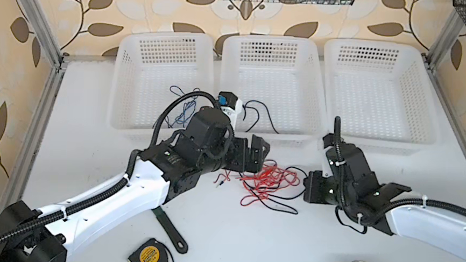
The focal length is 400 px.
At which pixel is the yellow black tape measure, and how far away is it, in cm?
(152, 257), 81.9 cm
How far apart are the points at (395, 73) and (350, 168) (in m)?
0.570
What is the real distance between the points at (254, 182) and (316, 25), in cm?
51.6
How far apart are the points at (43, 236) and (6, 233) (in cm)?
4.6
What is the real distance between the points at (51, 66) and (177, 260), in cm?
75.4
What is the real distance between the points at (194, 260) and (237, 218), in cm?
13.3
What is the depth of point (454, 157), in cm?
101.6
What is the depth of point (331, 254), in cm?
85.0
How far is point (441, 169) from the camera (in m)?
0.981
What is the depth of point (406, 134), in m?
1.035
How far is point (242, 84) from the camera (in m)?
1.161
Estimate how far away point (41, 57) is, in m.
1.196
